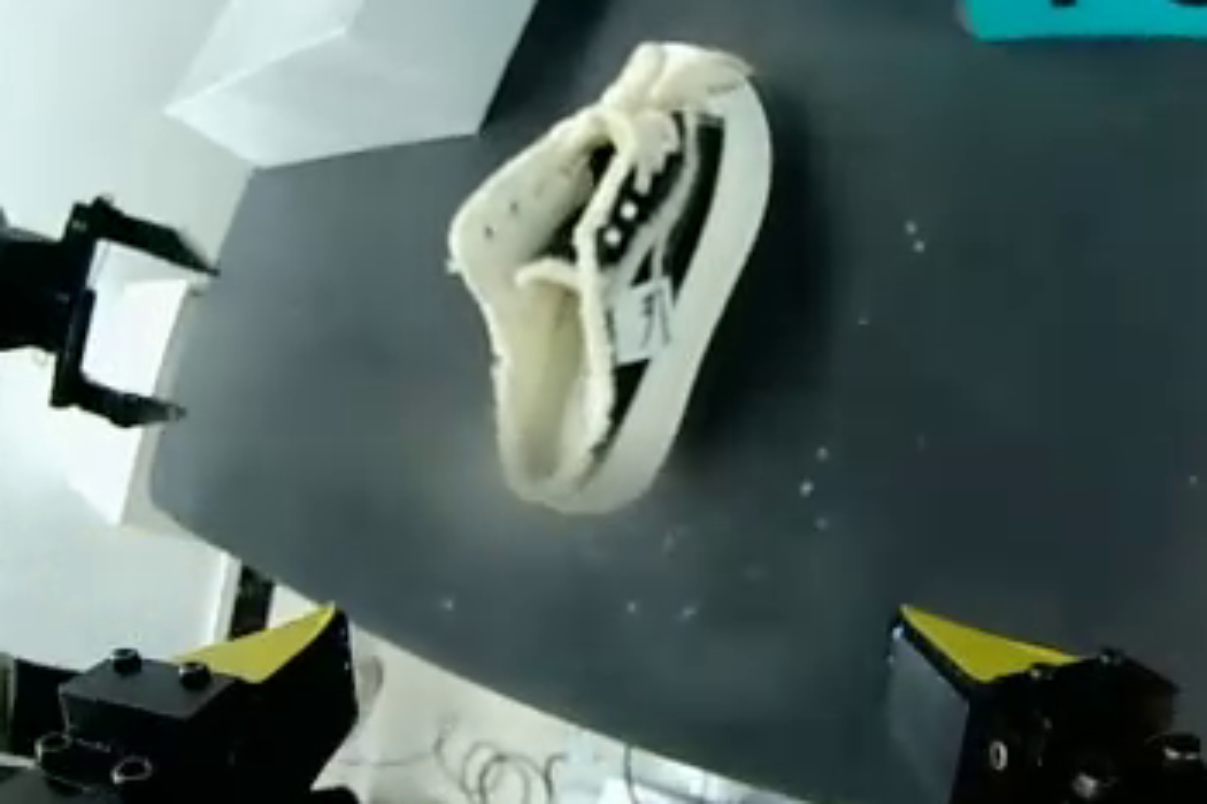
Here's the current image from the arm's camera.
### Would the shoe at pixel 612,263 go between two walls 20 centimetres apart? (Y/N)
Y.

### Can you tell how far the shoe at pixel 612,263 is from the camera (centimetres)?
30.9 centimetres.

